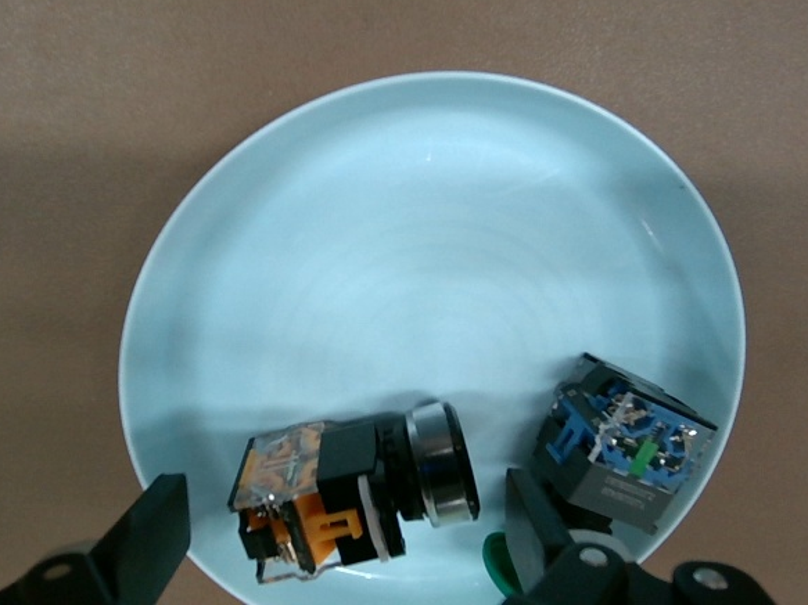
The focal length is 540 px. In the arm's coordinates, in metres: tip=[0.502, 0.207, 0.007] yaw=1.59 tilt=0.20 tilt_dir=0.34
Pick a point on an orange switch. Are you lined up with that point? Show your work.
Orange switch: pixel (345, 488)
Going straight down, the gripper lands at: (350, 481)
Offset right in the picture ≈ -0.002 m
Offset up in the picture ≈ 0.009 m
Picture right, in the arm's axes = (cos(yaw), sin(yaw)) = (cos(1.59), sin(1.59)) = (-0.019, 1.000)
Picture up, in the arm's axes = (-sin(yaw), cos(yaw)) = (-1.000, -0.019)
Move = offset right * picture right + offset up * picture up = -0.002 * (-0.019, 1.000) + 0.009 * (-1.000, -0.019) = (-0.009, -0.002) m
Target = tip + move = (0.502, 0.207) + (-0.009, -0.002) = (0.493, 0.205) m
Distance to move = sqrt((-0.009)^2 + (-0.002)^2) = 0.009 m
Lined up (within 0.02 m)? 0.009 < 0.02, so yes
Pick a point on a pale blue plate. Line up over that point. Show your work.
Pale blue plate: pixel (422, 218)
Going straight down, the gripper lands at: (350, 481)
Offset right in the picture ≈ 0.024 m
Offset up in the picture ≈ 0.078 m
Picture right, in the arm's axes = (cos(yaw), sin(yaw)) = (cos(1.59), sin(1.59)) = (-0.019, 1.000)
Picture up, in the arm's axes = (-sin(yaw), cos(yaw)) = (-1.000, -0.019)
Move = offset right * picture right + offset up * picture up = 0.024 * (-0.019, 1.000) + 0.078 * (-1.000, -0.019) = (-0.078, 0.023) m
Target = tip + move = (0.502, 0.207) + (-0.078, 0.023) = (0.424, 0.230) m
Distance to move = sqrt((-0.078)^2 + 0.023^2) = 0.081 m
Lined up before the move (within 0.02 m)? 0.081 >= 0.02, so no
